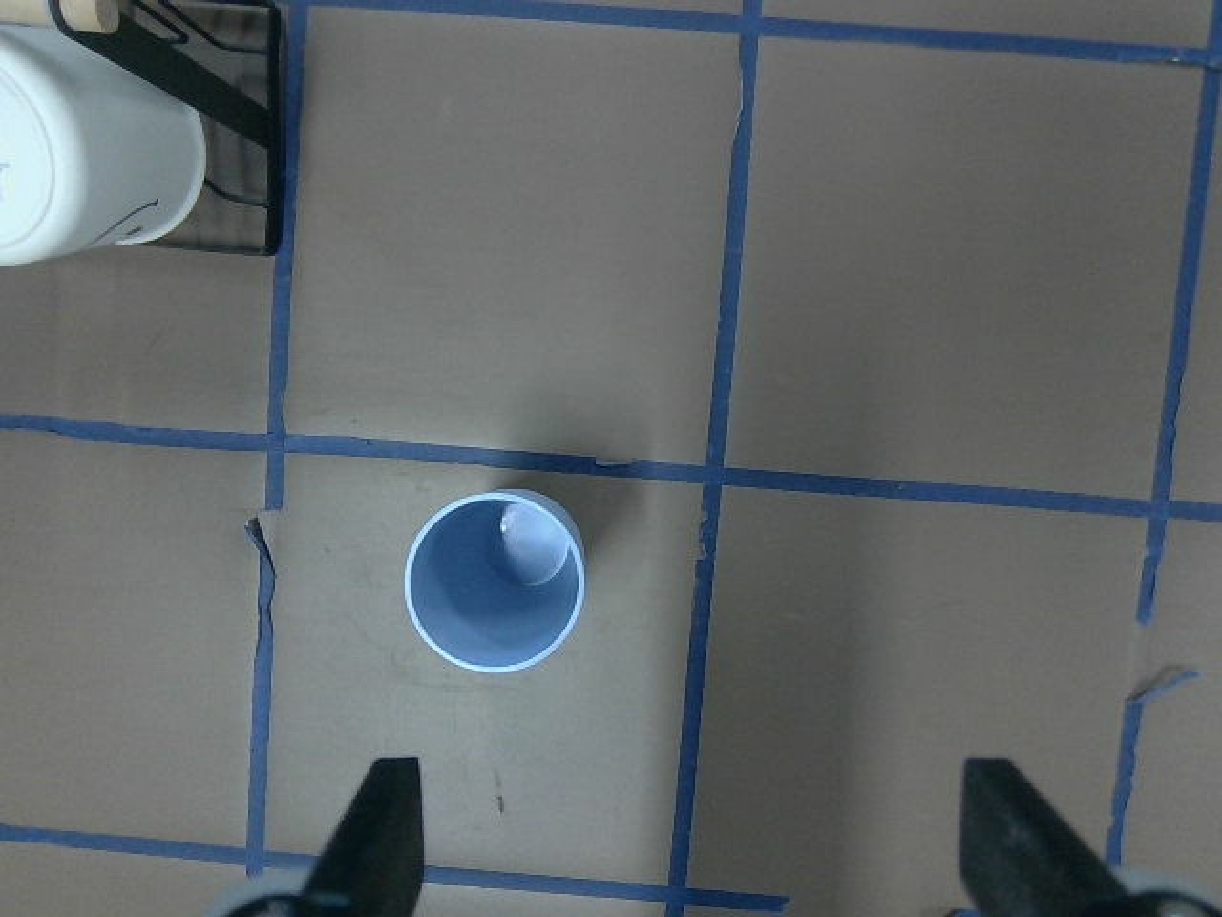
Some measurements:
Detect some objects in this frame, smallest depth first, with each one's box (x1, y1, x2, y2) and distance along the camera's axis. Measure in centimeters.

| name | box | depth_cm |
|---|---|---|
| white mug | [0, 25, 206, 266] | 33.8 |
| black wire rack | [48, 0, 284, 254] | 46.9 |
| blue plastic cup | [405, 491, 586, 672] | 48.3 |

